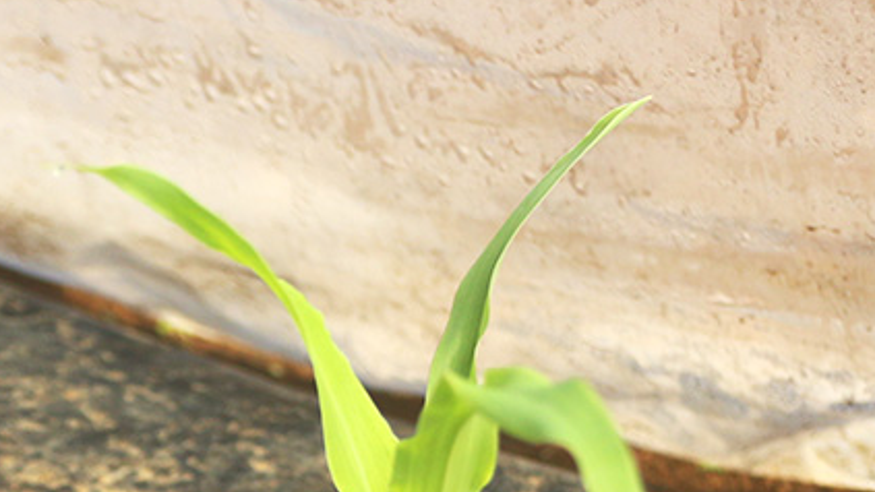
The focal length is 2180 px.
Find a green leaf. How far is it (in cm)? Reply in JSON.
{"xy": [334, 371], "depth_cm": 53.8}
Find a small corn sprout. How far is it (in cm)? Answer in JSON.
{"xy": [445, 480], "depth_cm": 52.5}
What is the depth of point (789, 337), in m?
0.79
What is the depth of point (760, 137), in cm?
74.6
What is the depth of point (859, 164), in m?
0.73
